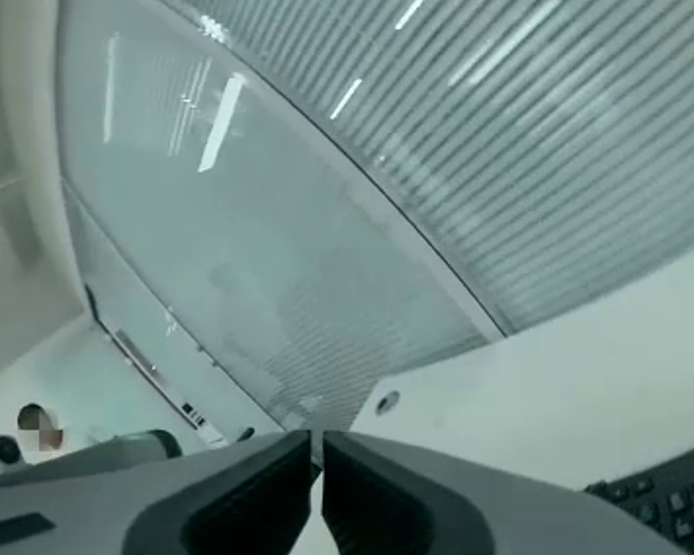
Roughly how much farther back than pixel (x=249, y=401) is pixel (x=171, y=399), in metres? Approximately 1.24 metres.
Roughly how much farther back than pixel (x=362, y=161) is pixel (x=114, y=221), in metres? Approximately 0.53 metres.
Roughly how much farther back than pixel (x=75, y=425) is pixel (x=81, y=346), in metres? Approximately 0.33 metres.
